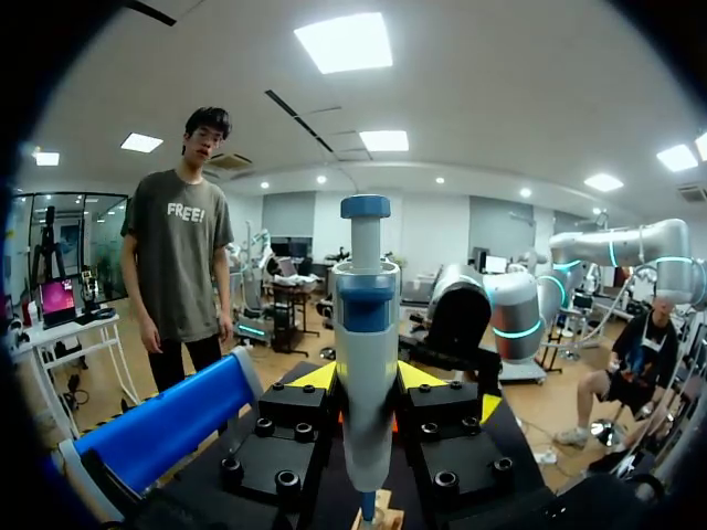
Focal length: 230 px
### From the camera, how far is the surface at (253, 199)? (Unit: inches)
224.5 in

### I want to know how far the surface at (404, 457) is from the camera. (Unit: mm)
371 mm

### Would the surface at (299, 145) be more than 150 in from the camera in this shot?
no

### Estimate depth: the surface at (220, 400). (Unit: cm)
21.2 cm

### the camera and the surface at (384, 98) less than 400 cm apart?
yes

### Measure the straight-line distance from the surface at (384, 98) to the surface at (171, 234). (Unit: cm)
216.4 cm

